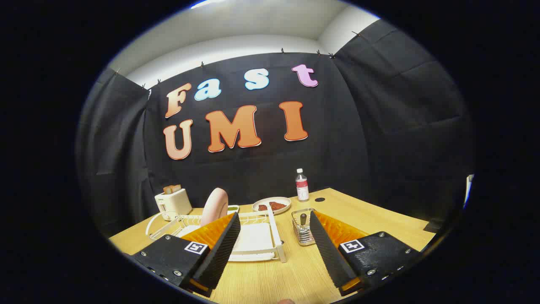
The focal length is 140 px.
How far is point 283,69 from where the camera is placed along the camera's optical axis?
0.92m

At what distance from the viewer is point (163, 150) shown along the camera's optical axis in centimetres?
81.8

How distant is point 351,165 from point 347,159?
5.8 centimetres

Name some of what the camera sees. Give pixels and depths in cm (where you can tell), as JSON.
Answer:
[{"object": "pink plate", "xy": [214, 207]}, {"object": "small basket", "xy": [301, 237], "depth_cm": 30.4}, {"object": "white dish rack", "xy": [270, 243], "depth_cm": 33.5}, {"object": "toaster", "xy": [173, 204], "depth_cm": 50.3}, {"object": "spoon", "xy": [303, 220]}, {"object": "bottle", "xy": [301, 186], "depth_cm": 68.3}]

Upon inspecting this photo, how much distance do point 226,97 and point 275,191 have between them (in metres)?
0.83

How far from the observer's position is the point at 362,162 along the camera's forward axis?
0.90 meters

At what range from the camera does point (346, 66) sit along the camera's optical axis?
843mm

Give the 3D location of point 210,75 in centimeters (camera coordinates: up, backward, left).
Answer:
(79.5, -87.8, 53.2)

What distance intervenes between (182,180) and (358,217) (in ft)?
3.48

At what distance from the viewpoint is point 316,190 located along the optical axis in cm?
89.2

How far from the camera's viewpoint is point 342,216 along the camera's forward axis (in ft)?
1.37

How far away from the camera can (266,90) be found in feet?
2.96

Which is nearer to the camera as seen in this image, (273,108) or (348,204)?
(348,204)

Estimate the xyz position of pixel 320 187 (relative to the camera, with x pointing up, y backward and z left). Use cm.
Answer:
(-23.9, -90.0, -32.3)

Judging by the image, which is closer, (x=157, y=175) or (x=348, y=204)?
(x=348, y=204)

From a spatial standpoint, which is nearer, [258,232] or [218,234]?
[218,234]

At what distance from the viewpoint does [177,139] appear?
0.84 m

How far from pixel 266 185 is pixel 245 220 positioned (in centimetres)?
37.4
